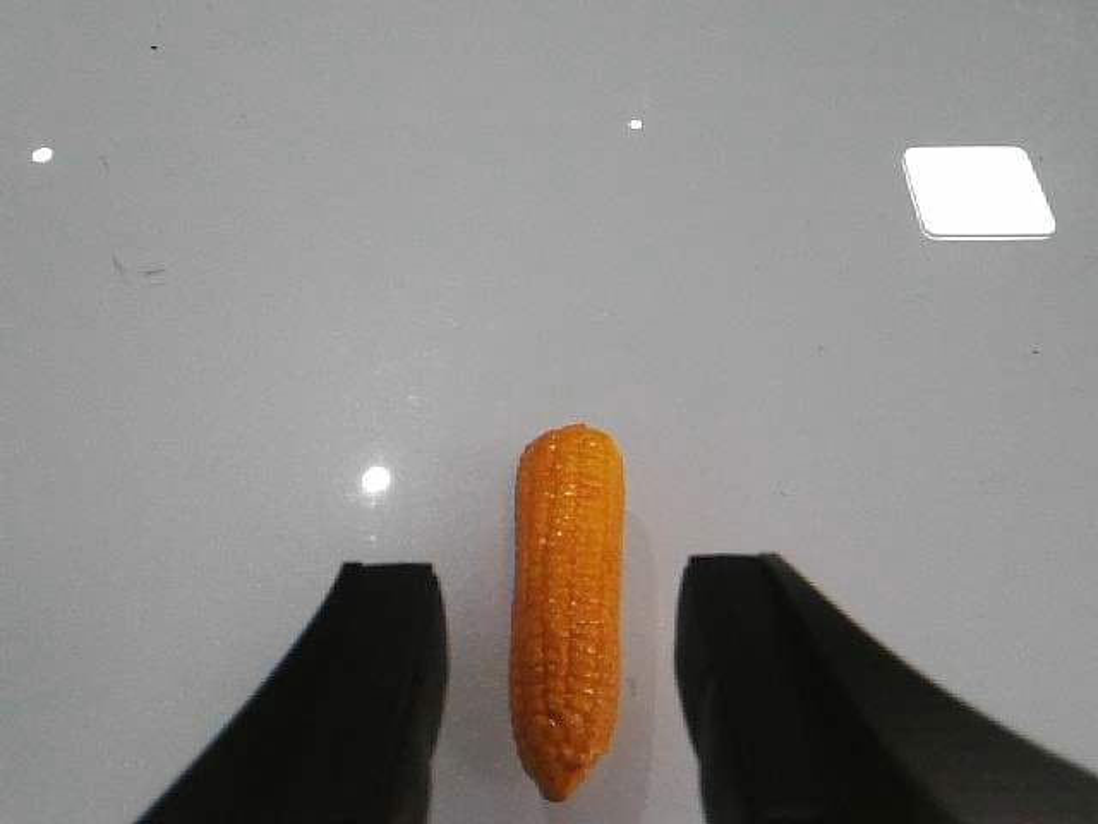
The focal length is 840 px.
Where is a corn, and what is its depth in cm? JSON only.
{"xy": [570, 493], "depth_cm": 31.9}
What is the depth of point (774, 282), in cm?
43.5
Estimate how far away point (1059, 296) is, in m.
0.42
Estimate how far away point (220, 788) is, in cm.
7.5
